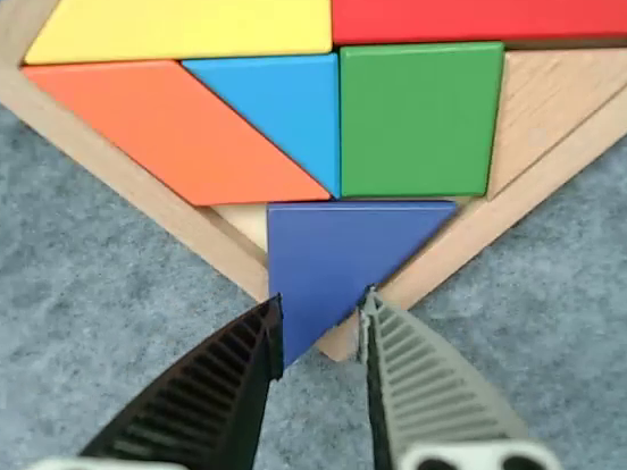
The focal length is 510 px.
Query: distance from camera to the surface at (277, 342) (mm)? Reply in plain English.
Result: Somewhere near 120 mm.
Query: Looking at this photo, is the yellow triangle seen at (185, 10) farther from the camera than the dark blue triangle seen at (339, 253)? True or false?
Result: false
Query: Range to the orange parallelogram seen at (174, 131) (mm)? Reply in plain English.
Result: Estimated at 119 mm.
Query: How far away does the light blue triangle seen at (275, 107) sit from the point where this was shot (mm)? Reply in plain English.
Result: Around 116 mm.
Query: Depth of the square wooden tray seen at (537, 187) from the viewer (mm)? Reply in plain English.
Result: Roughly 124 mm.
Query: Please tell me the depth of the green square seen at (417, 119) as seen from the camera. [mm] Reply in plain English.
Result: Looks like 116 mm.
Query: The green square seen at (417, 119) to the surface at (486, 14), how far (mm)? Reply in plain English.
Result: About 25 mm.
